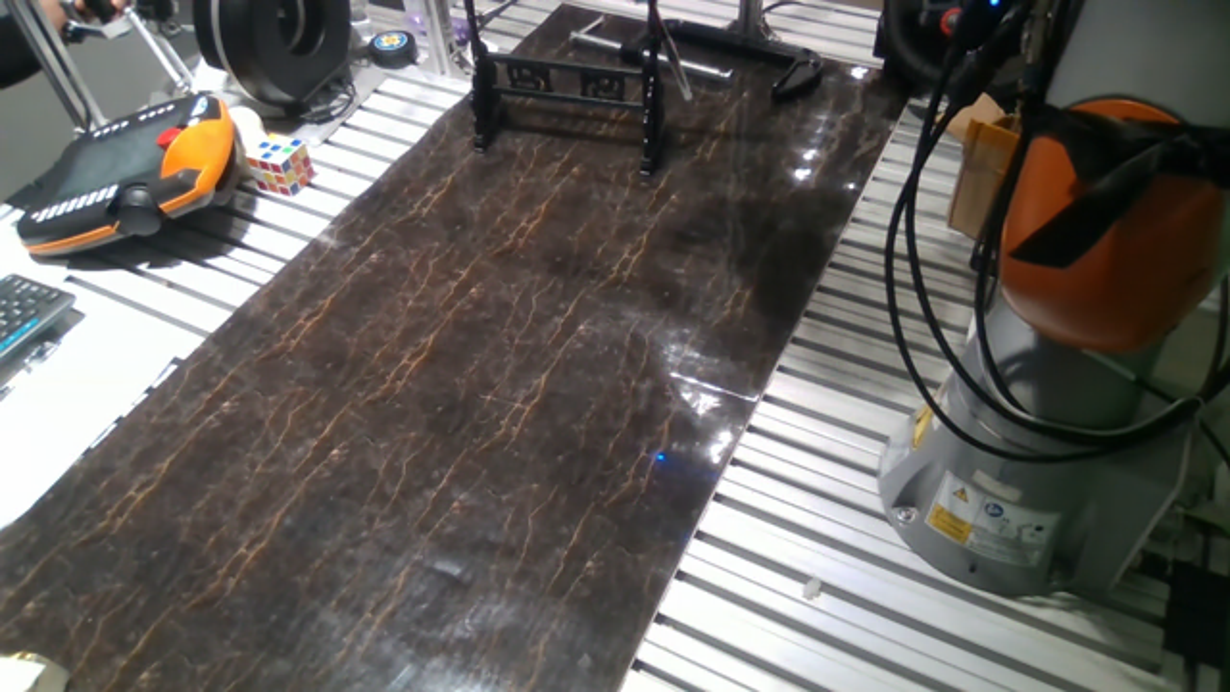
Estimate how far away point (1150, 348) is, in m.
0.498
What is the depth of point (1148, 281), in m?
0.476
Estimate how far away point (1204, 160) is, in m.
0.445
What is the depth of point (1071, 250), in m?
0.491
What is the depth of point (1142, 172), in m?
0.459
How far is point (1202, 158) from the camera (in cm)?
44.5
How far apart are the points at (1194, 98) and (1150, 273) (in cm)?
9.1
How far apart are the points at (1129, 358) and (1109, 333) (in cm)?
2.2
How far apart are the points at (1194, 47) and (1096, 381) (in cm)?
19.4
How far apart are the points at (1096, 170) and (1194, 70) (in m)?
0.063
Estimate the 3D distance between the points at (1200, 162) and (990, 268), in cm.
12.9
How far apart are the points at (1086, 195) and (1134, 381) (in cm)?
12.3
